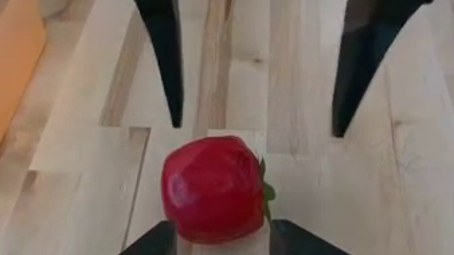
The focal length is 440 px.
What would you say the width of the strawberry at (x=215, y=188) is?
Something like 59 mm.

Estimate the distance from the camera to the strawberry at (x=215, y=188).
Somewhere near 232 mm.

